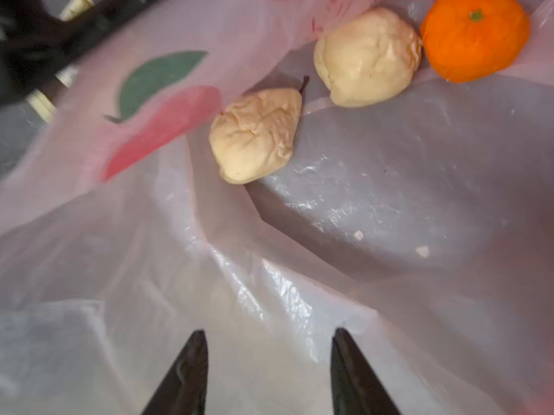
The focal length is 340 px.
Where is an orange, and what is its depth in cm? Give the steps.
Position in the image: (476, 25)
Edge pixels: (433, 4), (511, 63)
Apparent span = √((511 − 433)² + (63 − 4)²) = 98 px
Actual span ≈ 6.6 cm
Distance = focal length × actual span ÷ apparent span = 340 × 6.6 ÷ 98 = 22.9 cm
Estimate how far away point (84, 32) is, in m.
0.097
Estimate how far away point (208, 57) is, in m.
0.131
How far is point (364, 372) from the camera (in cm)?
7.6
